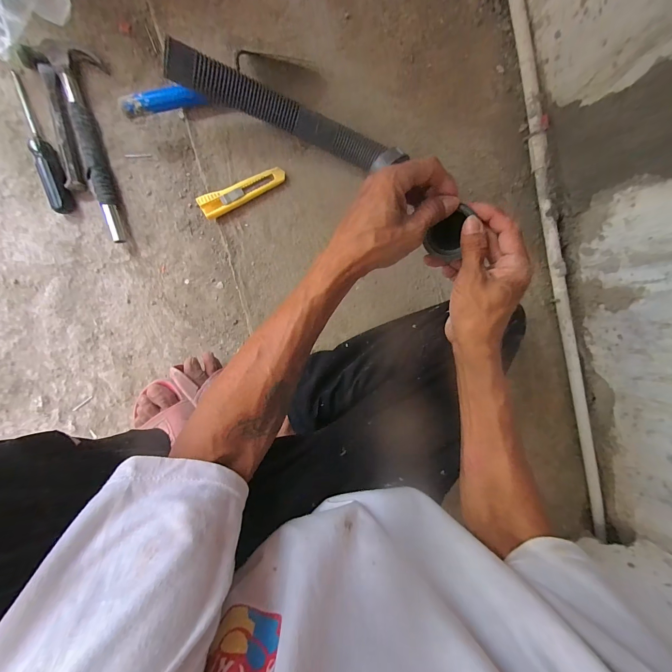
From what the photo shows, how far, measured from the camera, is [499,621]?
209mm

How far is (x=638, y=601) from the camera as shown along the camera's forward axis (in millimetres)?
527

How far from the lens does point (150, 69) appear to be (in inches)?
19.47

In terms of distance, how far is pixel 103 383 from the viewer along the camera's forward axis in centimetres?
51.4

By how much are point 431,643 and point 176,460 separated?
209 mm

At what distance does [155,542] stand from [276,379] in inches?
5.06

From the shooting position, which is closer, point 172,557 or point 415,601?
point 172,557

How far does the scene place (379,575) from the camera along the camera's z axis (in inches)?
9.56

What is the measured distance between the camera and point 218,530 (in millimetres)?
203

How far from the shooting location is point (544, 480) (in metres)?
0.623

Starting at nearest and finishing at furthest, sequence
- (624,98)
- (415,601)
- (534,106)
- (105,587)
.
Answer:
(105,587)
(415,601)
(624,98)
(534,106)

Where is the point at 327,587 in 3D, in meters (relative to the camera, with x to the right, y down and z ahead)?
(-0.006, 0.173, 0.216)

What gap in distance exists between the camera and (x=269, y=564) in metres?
0.248

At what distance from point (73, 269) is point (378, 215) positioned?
50.8cm

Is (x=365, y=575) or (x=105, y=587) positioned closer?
(x=105, y=587)

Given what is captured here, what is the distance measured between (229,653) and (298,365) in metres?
0.188

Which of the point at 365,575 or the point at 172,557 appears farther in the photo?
the point at 365,575

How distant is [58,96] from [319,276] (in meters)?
0.544

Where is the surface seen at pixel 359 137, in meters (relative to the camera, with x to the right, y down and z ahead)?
(0.035, -0.296, 0.468)

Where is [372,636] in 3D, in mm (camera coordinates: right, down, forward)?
(23, 194, 202)

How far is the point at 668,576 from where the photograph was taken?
1.675 feet

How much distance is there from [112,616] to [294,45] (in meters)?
0.701

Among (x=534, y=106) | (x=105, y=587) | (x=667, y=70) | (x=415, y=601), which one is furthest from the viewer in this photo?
(x=534, y=106)
